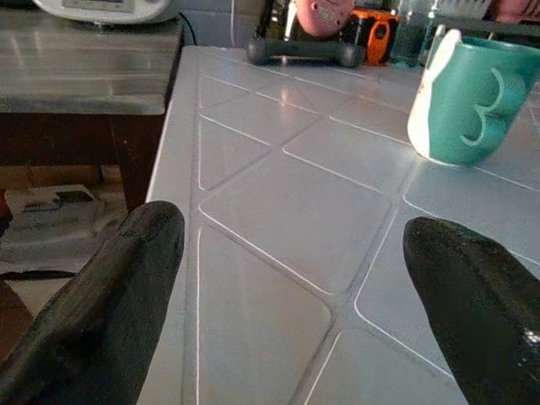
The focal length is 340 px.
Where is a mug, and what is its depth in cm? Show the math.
Position in the image: (469, 97)
Edge pixels: (420, 83), (516, 115)
Apparent size = sqrt((516 - 420)^2 + (115 - 83)^2) = 101 px
Real size ≈ 7.5 cm
Depth = focal length * real size / apparent size = 340 * 7.5 / 101 = 25.2 cm
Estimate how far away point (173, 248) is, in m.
0.091
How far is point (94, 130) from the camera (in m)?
0.378
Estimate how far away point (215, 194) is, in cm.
22.0
